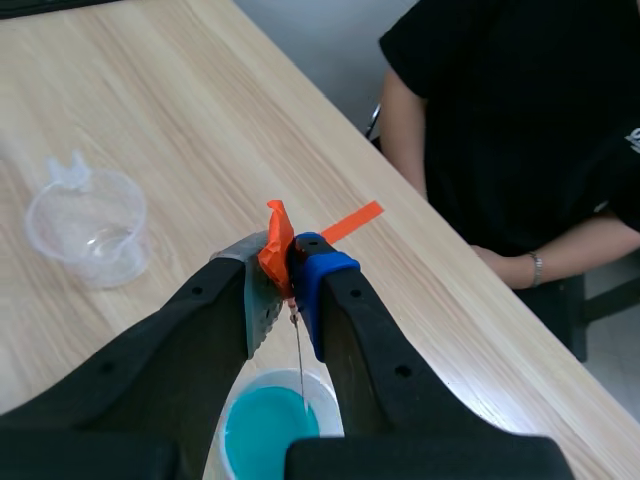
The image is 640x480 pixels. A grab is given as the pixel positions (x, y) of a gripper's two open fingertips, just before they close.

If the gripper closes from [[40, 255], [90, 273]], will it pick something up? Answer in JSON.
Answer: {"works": false, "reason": "too_narrow"}

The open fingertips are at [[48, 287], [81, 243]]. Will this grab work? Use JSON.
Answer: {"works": true}

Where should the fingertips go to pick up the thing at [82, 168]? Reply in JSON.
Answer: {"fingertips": [[107, 213], [152, 195]]}

